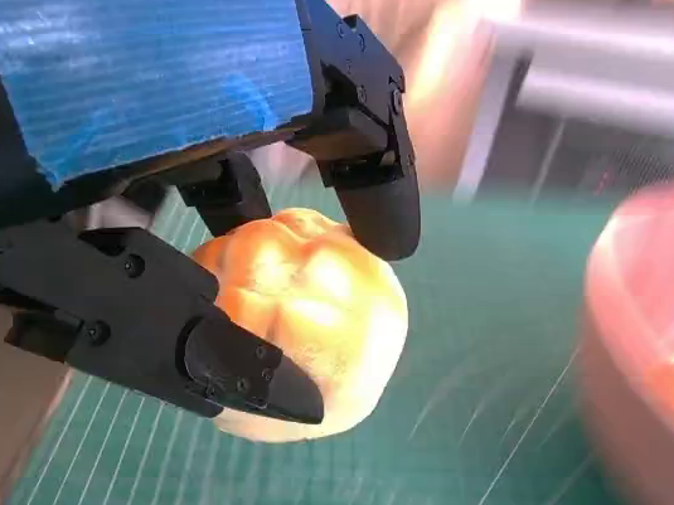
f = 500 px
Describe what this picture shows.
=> A black robotic gripper with several fingers holds a rounded, lumpy orange and cream object above a green surface marked with lines, with a pink container at the right edge.
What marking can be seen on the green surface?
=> It has thin, pale straight lines across it.
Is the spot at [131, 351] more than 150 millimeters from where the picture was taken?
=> No
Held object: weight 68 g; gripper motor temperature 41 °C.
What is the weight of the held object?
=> 68 g
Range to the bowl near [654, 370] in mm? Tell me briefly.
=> I'd estimate 150 millimeters.
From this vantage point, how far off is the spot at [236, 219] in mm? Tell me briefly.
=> Roughly 141 millimeters.
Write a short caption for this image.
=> Robot hand gripping a rounded object
